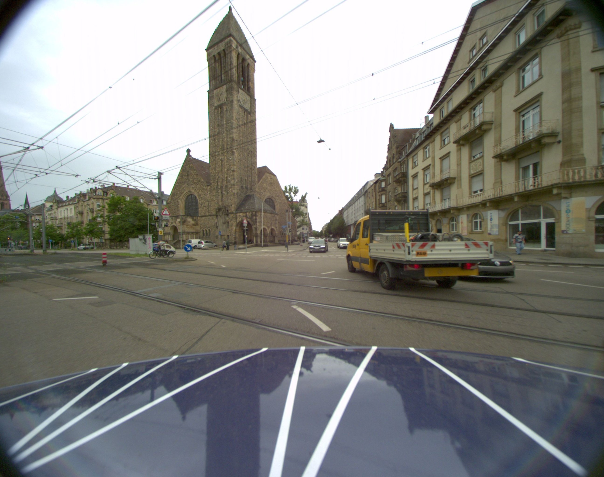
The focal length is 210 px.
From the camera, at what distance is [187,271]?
35.5 ft

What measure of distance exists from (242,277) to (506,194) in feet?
73.7

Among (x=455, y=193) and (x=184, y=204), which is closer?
(x=455, y=193)

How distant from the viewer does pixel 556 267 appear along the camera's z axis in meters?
11.6

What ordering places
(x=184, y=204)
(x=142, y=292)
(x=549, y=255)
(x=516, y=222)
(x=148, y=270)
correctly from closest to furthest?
(x=142, y=292)
(x=148, y=270)
(x=549, y=255)
(x=516, y=222)
(x=184, y=204)

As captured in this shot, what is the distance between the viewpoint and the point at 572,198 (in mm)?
13304

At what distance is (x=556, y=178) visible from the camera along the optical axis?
13.9m

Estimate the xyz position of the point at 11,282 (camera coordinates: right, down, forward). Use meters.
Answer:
(-12.34, 1.74, 8.97)

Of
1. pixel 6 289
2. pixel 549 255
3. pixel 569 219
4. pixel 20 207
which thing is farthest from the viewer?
pixel 20 207

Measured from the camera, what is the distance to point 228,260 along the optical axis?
55.6 ft

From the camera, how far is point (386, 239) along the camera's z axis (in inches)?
247

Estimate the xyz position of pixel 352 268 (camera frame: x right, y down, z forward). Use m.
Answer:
(2.01, 1.11, 8.62)

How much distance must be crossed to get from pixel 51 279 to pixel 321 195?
34307 millimetres

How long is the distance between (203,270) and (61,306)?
5895 mm

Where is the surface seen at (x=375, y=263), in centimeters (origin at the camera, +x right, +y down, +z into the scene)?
(216, 68, 629)

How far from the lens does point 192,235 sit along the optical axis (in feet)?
147

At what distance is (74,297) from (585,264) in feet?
77.3

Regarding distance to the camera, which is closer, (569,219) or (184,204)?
(569,219)

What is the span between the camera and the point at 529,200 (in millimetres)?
15924

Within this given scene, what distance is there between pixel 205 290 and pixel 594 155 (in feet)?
74.5

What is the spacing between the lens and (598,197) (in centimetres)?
1282

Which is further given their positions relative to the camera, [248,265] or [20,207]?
[20,207]

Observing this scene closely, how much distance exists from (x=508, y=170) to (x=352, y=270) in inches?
741
